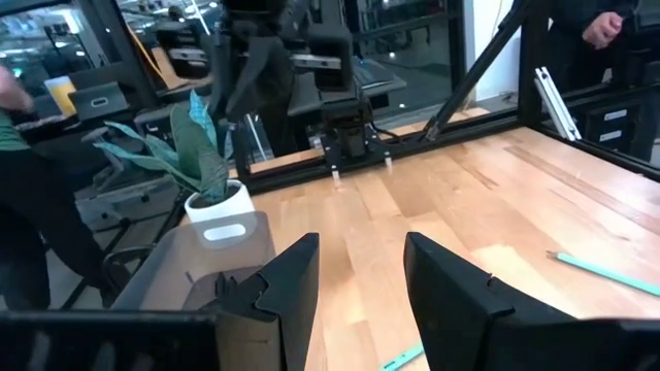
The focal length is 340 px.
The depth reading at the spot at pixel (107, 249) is 230.3 centimetres.
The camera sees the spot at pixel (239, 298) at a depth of 6.2 centimetres.
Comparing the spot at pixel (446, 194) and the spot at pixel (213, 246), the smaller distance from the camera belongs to the spot at pixel (213, 246).
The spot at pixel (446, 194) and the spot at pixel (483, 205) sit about 6.3 centimetres from each other.
